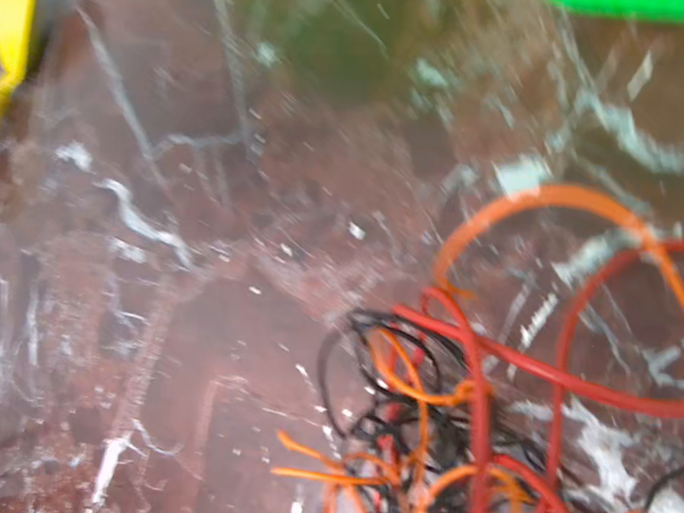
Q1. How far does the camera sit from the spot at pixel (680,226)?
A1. Close to 0.146 m.

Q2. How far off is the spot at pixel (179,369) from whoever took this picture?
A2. It's roughly 0.293 m from the lens.

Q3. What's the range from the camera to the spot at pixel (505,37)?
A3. Roughly 0.203 m.

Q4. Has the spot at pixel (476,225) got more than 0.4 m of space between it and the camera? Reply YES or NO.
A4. NO

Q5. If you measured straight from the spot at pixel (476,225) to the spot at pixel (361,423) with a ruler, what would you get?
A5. My estimate is 0.088 m.

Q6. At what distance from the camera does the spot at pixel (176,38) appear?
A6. It's 0.365 m away.

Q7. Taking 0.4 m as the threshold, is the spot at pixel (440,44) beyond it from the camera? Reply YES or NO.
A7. NO

